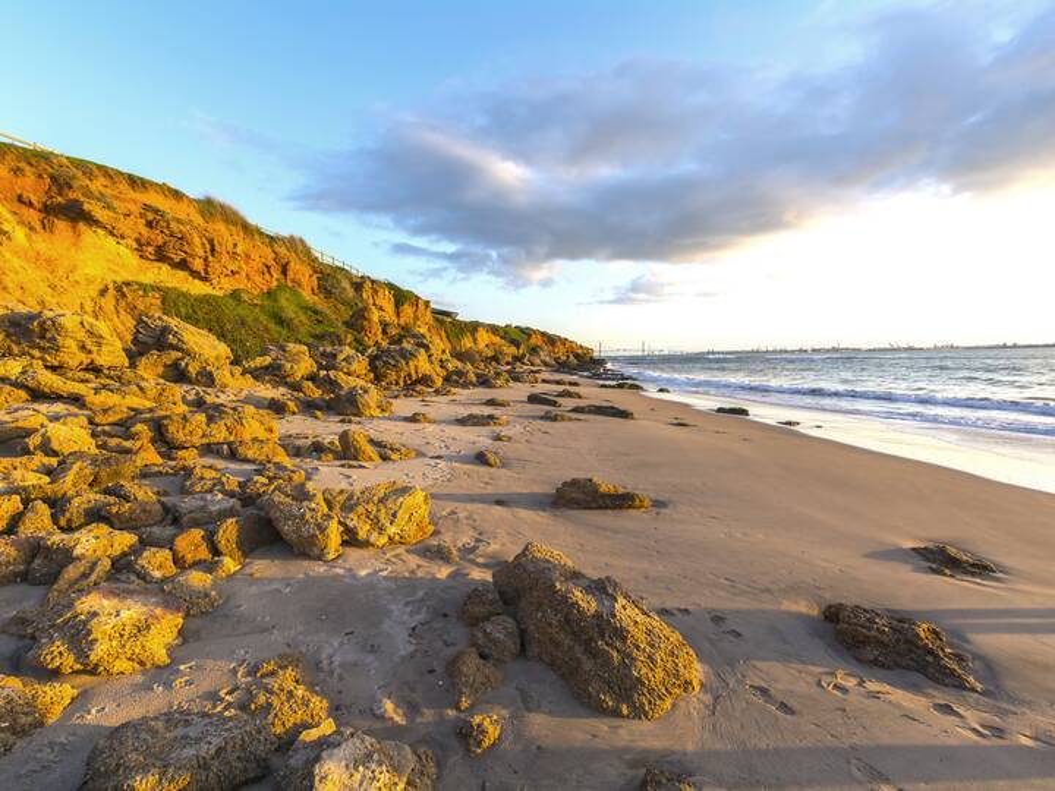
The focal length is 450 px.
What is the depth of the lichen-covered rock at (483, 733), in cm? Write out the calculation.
Opposite edges: (457, 732), (502, 732)
True size ≈ 30.4 cm
Size in pixels = 502 - 457 = 45 px
Distance = focal length · true size / size in pixels = 450 · 30.4 / 45 = 304.0 cm
